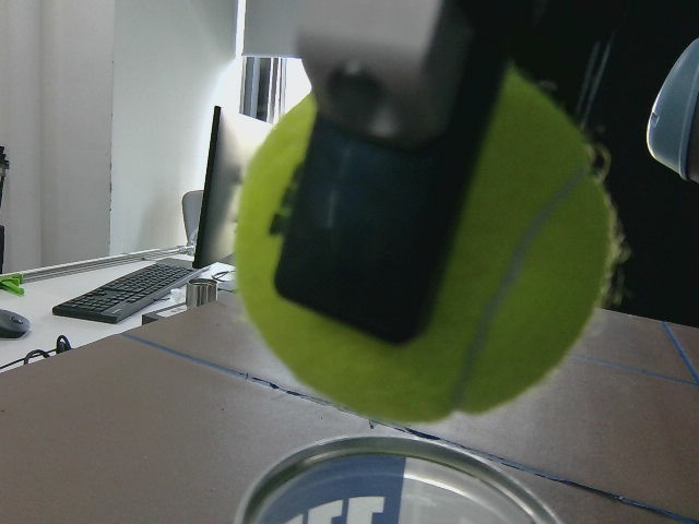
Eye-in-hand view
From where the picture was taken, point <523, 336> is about 10 cm away.
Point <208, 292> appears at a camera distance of 96 cm.
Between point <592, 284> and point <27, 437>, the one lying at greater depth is point <27, 437>.
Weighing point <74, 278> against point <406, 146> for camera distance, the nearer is point <406, 146>.
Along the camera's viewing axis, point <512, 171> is 9 cm out.
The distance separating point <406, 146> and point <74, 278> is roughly 141 cm.
